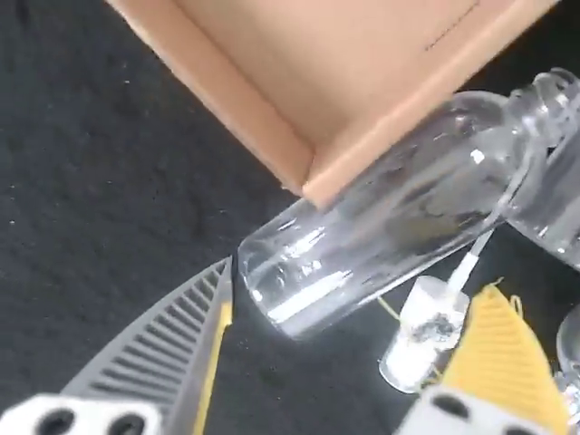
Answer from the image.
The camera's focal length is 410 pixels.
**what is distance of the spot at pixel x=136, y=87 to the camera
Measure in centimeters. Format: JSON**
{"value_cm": 16.9}

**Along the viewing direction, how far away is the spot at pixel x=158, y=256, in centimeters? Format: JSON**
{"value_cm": 18.8}

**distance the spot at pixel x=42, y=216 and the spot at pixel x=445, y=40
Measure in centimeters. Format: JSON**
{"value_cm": 18.5}

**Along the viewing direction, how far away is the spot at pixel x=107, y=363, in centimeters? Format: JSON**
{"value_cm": 8.6}

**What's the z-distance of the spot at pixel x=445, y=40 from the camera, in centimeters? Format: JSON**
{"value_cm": 12.9}

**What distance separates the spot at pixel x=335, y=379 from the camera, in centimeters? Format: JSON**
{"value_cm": 18.5}

